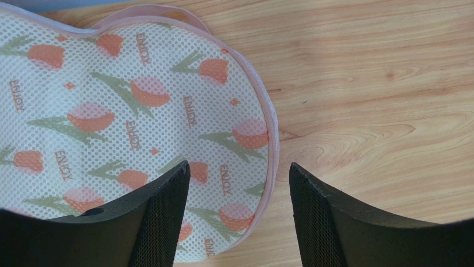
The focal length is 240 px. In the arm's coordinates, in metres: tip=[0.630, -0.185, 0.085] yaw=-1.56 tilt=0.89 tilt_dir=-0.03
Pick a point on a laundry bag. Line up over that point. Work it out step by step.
Laundry bag: at (134, 96)
Where the gripper would land: (237, 163)
Offset right in the picture ≈ -0.077 m
Offset up in the picture ≈ 0.048 m
Picture right, in the arm's axes = (cos(yaw), sin(yaw)) = (cos(-1.56), sin(-1.56)) = (0.011, -1.000)
Picture up, in the arm's axes = (-sin(yaw), cos(yaw)) = (1.000, 0.011)
Move = offset right × picture right + offset up × picture up = -0.077 × (0.011, -1.000) + 0.048 × (1.000, 0.011) = (0.047, 0.078) m
Target = tip + move = (0.630, -0.185) + (0.047, 0.078) = (0.677, -0.107) m
Length of the move = √(0.047² + 0.078²) = 0.091 m
Lined up to begin with (within 0.02 m)? 0.091 ≥ 0.02, so no
